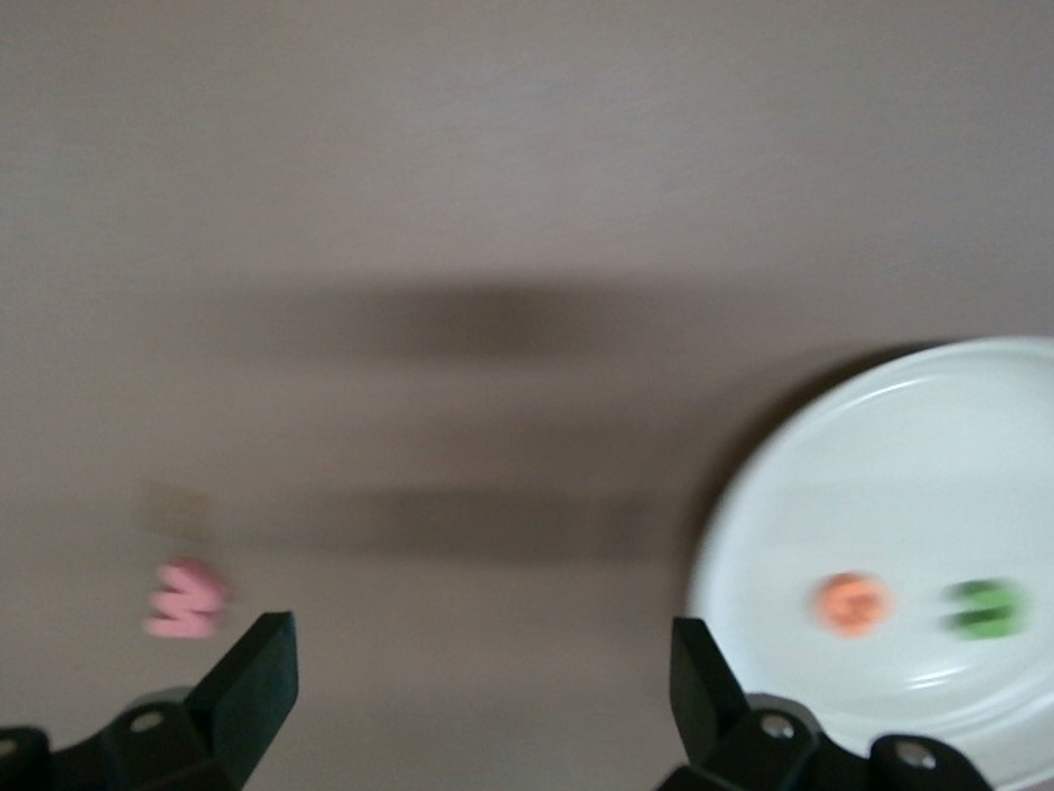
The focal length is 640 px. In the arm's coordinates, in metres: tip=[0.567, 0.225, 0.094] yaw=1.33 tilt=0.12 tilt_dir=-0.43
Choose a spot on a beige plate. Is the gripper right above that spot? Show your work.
Beige plate: pixel (896, 478)
Spot straight below the gripper: (507, 488)
Gap right in the picture ≈ 0.156 m
Gap up in the picture ≈ 0.004 m
Picture right, in the arm's axes = (cos(yaw), sin(yaw)) = (cos(1.33), sin(1.33)) = (0.238, 0.971)
Picture up, in the arm's axes = (-sin(yaw), cos(yaw)) = (-0.971, 0.238)
Move = gap right × picture right + gap up × picture up = 0.156 × (0.238, 0.971) + 0.004 × (-0.971, 0.238) = (0.033, 0.152) m
Target = tip + move = (0.567, 0.225) + (0.033, 0.152) = (0.600, 0.377) m
Distance to move = √(0.033² + 0.152²) = 0.156 m
Lined up (within 0.02 m)? 0.156 ≥ 0.02, so no
